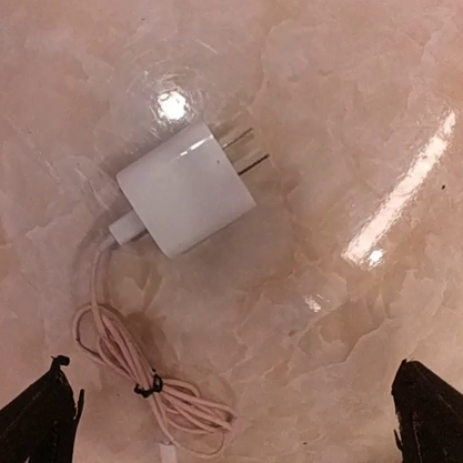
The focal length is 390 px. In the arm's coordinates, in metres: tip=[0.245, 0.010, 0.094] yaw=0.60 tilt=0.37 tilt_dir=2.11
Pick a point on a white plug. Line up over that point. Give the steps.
White plug: pixel (184, 190)
Going straight down, the gripper lands at: (227, 287)
Gap right in the picture ≈ -0.016 m
Gap up in the picture ≈ 0.049 m
Picture right, in the arm's axes = (cos(yaw), sin(yaw)) = (cos(0.60), sin(0.60)) = (0.825, 0.565)
Picture up, in the arm's axes = (-sin(yaw), cos(yaw)) = (-0.565, 0.825)
Move = gap right * picture right + gap up * picture up = -0.016 * (0.825, 0.565) + 0.049 * (-0.565, 0.825) = (-0.041, 0.031) m
Target = tip + move = (0.245, 0.010) + (-0.041, 0.031) = (0.204, 0.041) m
Length of the move = sqrt((-0.041)^2 + 0.031^2) = 0.051 m
Lined up before the move (within 0.02 m)? 0.051 >= 0.02, so no
